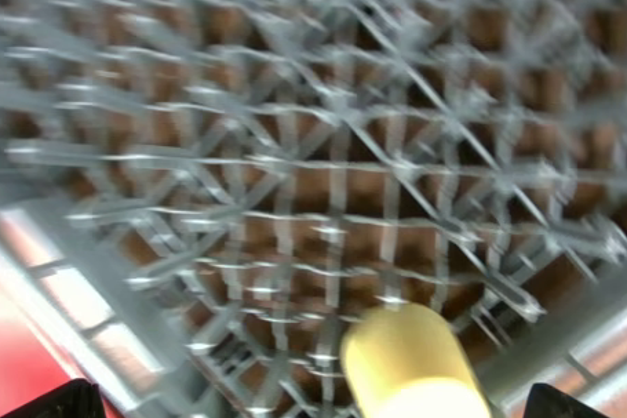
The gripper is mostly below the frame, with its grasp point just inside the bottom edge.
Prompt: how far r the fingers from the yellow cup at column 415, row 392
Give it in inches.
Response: 5.8 in

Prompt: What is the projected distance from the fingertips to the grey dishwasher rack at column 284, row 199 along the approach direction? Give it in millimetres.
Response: 243 mm

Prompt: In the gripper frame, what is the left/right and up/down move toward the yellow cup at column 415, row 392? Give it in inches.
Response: right 2.1 in, down 3.6 in

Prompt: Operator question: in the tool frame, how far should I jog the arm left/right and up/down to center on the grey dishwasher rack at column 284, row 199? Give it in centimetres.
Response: left 1.9 cm, down 4.0 cm

